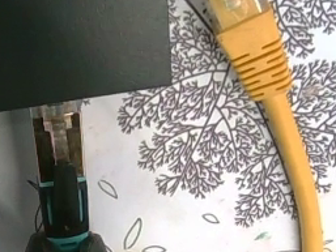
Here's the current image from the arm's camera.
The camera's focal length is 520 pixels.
sensor-to-loose yellow ribbed plug at x=238, y=9 distance ... 12.3cm
point x=21, y=178 depth from viewpoint ... 13.7cm
point x=233, y=153 distance from lens ... 14.9cm
point x=238, y=52 z distance from camera ... 12.6cm
